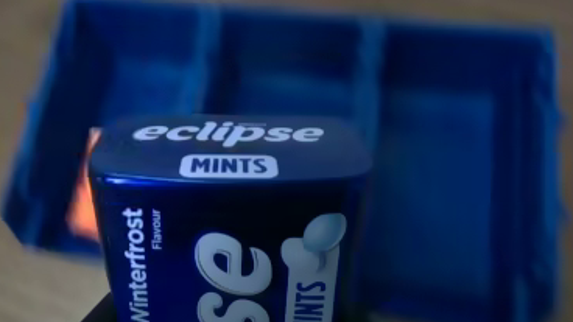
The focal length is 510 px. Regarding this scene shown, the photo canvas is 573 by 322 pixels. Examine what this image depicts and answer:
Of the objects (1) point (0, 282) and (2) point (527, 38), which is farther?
(1) point (0, 282)

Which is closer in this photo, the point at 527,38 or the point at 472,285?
the point at 527,38

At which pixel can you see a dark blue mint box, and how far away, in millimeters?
[229,266], 66 millimeters

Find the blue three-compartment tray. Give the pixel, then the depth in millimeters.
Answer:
(452,165), 354 millimeters

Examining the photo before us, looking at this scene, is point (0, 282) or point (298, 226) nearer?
point (298, 226)

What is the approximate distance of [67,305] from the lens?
0.340 meters

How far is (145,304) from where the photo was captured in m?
0.068

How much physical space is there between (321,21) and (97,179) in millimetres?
263

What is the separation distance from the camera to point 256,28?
0.319 meters

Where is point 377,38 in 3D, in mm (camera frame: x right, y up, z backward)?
(52, 72, -300)

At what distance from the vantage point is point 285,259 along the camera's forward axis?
0.066 meters

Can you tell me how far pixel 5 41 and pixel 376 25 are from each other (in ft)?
1.020

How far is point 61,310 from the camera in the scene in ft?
1.113

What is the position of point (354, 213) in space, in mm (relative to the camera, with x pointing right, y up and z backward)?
(8, -7, -65)

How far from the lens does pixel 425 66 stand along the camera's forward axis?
0.335m

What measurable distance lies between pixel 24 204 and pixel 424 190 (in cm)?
25.4

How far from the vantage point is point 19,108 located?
38.9 centimetres

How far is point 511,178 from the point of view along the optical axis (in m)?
0.317

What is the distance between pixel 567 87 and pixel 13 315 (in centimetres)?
41.8
